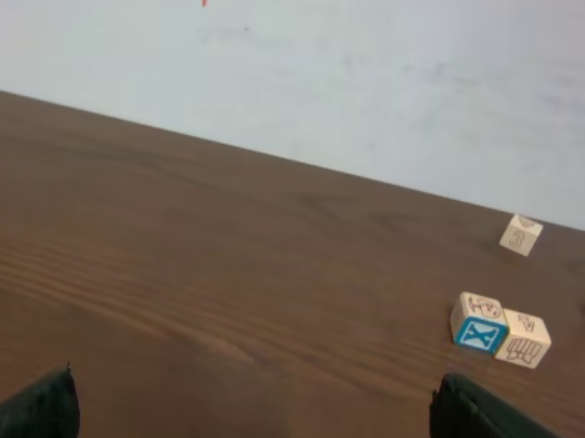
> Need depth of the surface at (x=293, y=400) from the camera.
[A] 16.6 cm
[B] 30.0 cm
[B]
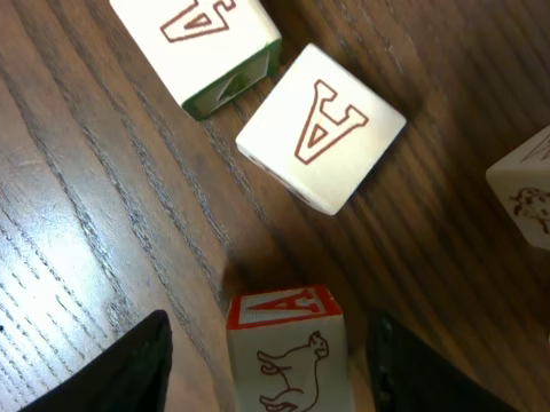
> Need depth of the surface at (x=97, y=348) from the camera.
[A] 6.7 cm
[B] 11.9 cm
[B]
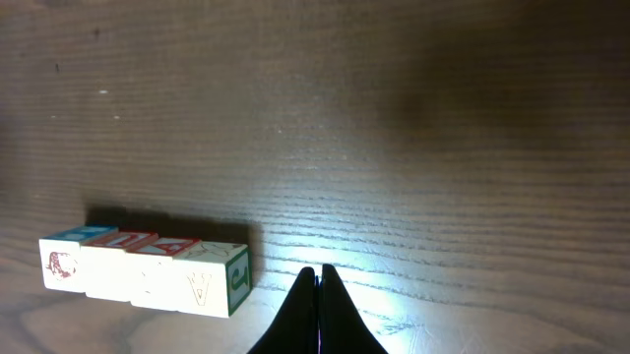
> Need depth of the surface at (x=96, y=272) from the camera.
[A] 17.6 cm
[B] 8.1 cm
[A]
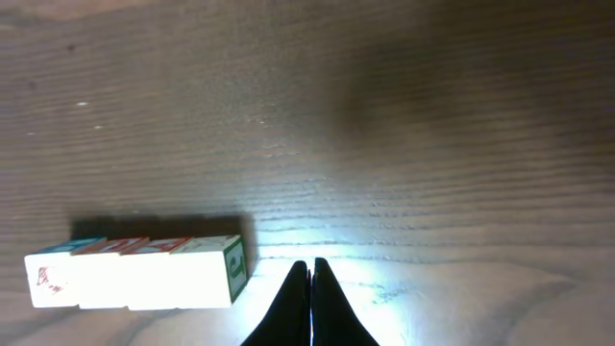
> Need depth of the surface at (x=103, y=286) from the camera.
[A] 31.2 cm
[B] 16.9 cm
[B]
